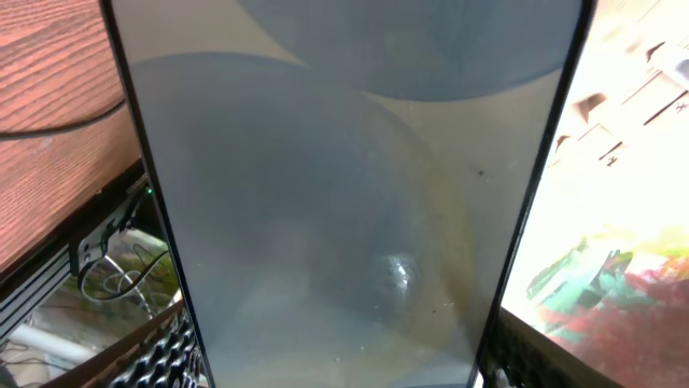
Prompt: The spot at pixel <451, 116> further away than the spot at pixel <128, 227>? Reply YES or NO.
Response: NO

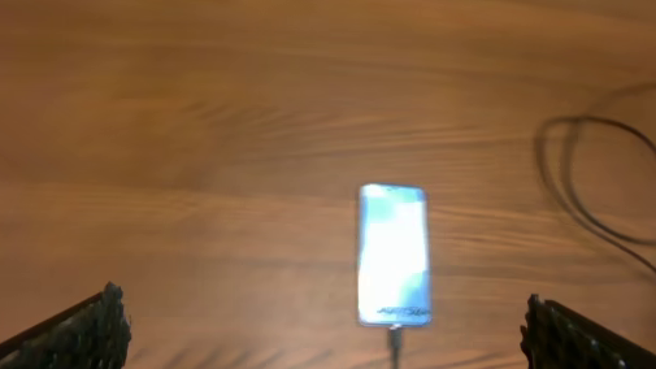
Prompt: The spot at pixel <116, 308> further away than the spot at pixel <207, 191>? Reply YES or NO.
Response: NO

